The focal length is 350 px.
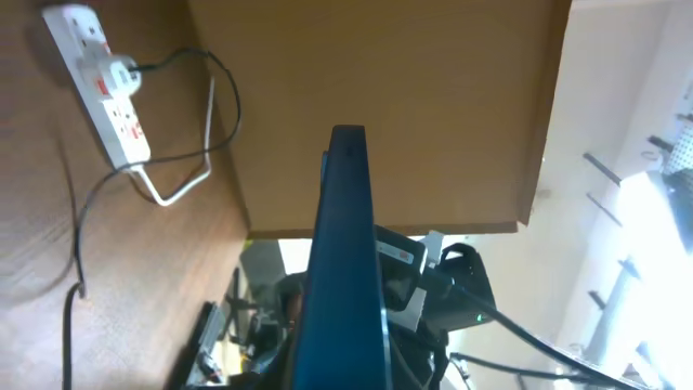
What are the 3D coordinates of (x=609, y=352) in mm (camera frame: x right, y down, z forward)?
(1953, 1166, 2588)

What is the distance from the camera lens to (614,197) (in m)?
2.655

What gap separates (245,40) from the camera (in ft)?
2.574

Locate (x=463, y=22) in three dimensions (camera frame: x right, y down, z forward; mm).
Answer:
(247, -366, 736)

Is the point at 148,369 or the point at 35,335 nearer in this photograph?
the point at 35,335

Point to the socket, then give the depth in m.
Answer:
(125,124), 0.479 m

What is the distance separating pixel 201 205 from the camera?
2.421ft

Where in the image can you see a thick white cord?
(178, 194)

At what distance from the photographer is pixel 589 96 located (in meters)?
2.370

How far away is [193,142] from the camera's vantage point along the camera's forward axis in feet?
2.372

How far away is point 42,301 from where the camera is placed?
363 mm

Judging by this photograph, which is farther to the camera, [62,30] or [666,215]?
[666,215]

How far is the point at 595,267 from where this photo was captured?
301.4 cm

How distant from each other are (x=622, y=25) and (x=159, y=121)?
106.35 inches

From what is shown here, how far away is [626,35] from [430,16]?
2214 mm

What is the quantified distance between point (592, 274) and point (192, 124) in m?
3.490

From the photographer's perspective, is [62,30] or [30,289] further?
[62,30]

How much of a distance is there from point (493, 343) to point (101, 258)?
326.8 cm

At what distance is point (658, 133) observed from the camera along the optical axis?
2103 millimetres
